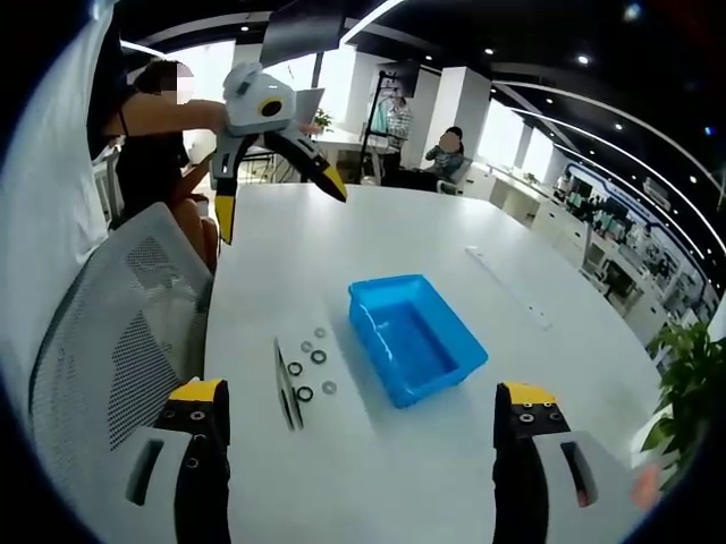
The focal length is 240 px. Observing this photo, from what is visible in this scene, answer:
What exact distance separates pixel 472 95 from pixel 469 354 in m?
4.73

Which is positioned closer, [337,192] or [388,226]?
[337,192]

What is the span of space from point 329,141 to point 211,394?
243.5cm

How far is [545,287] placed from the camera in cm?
52.2

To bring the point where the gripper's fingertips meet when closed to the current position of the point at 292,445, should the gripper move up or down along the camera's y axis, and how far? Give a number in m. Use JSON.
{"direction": "down", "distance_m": 0.101}

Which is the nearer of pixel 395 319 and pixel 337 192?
pixel 337 192

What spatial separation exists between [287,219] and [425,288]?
1.216 ft

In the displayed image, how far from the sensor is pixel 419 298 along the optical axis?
0.36 m

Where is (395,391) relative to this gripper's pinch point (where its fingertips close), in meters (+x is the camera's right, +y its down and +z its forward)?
(0.028, 0.059, 0.106)

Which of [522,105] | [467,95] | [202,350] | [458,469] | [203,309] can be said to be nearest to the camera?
[458,469]

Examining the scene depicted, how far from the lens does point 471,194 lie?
3.22 meters

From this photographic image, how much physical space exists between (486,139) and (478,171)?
1758mm

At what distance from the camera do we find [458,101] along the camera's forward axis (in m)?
3.11

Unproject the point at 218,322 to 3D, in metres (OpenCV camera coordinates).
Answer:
(-0.198, 0.061, 0.277)

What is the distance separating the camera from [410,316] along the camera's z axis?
35.4 cm

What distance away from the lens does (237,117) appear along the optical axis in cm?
18.3

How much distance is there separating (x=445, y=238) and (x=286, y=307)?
45.6 centimetres

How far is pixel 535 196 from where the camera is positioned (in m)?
2.50

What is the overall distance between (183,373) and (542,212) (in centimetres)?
299.2

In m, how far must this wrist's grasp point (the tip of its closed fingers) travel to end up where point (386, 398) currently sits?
0.14

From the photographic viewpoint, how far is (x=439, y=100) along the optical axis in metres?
3.45

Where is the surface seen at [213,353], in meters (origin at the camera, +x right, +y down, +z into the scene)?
(-0.184, 0.092, 0.240)

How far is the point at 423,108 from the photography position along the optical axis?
11.811 ft

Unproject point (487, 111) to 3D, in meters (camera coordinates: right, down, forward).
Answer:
(2.376, -3.232, 3.394)

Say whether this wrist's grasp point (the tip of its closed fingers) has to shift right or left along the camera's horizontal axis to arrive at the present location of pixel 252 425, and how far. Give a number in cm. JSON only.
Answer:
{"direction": "left", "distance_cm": 11.7}

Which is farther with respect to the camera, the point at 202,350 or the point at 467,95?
the point at 467,95

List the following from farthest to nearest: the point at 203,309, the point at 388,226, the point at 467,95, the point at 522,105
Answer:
the point at 522,105
the point at 467,95
the point at 388,226
the point at 203,309
